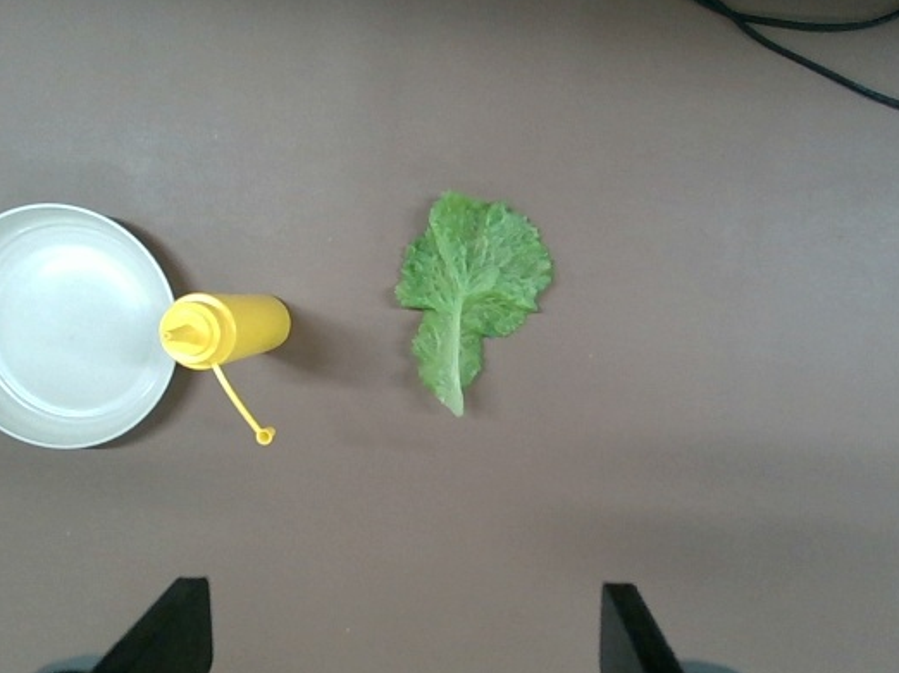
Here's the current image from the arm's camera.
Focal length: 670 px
- how to center the jaws on the lettuce leaf at (x=472, y=290)? left or right, up or down, how much
I need it in meters.
- Approximately 0.028 m to the right and 0.068 m up.
- If I wanted my jaws lined up with the yellow squeeze bottle at (x=229, y=329), how far would I slide sideways in meters?
- It's 0.129 m to the left.
- What forward advance puts the fingertips level with the yellow squeeze bottle at (x=229, y=329) in meters?
- Approx. 0.265 m.
- From the hand camera, give the yellow squeeze bottle at (x=229, y=329)'s vertical offset from the gripper centerline. I need it in meters.
- It's 0.046 m up.
- tcp to the lettuce leaf at (x=472, y=290) along the approach axis, how far
I need it in meters.
- Looks like 0.374 m.
